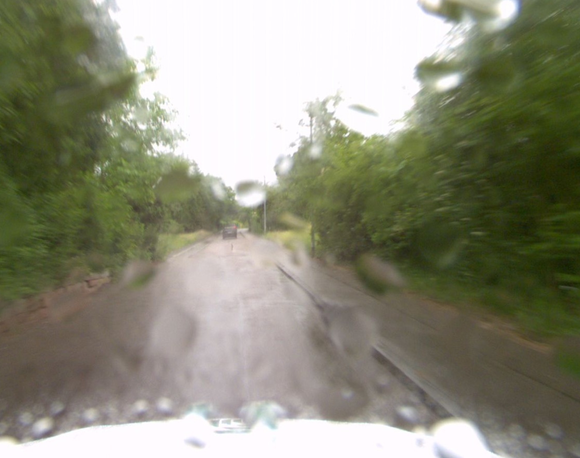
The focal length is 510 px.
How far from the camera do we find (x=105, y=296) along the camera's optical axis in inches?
434

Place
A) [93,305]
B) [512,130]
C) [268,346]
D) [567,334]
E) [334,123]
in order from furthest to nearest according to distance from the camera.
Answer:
[334,123]
[93,305]
[268,346]
[512,130]
[567,334]

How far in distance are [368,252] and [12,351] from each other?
9.98 m

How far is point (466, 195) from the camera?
27.6 feet

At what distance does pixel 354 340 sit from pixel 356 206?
7.89 m

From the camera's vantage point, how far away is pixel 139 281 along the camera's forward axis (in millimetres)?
13867

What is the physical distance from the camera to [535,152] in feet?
20.5

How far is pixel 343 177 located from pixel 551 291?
6.68 meters

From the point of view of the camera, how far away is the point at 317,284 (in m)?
11.9

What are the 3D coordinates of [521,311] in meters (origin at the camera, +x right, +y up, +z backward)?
(2.88, -1.03, -6.86)

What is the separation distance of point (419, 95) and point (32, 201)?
6.61 meters

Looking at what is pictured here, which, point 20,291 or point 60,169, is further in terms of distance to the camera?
point 60,169

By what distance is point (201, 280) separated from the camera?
14.1 meters

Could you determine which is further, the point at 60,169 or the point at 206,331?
the point at 60,169

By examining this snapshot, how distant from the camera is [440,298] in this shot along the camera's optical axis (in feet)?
29.2

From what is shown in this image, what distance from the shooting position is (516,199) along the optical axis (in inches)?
278

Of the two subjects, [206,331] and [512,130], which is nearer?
[512,130]

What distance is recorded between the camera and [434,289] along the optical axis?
9.29 meters

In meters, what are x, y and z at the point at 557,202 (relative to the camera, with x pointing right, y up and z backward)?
(3.43, 0.34, -7.12)

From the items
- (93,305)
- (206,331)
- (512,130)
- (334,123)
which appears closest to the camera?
(512,130)

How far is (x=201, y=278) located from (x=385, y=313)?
7.65 metres

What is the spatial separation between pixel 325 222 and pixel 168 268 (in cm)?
579

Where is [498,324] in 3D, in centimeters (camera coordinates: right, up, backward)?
(263, -122, -695)
